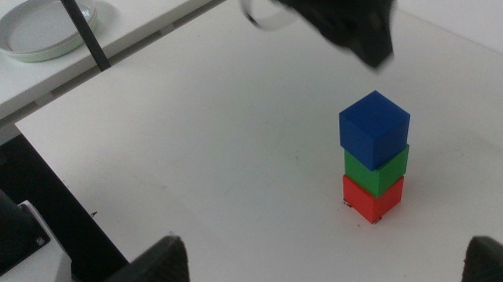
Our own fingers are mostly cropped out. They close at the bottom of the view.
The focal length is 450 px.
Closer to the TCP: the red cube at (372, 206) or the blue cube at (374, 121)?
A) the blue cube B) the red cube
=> A
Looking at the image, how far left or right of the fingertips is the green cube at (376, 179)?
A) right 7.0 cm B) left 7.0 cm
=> A
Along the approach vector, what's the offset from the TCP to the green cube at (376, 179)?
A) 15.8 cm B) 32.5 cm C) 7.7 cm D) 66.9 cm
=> B
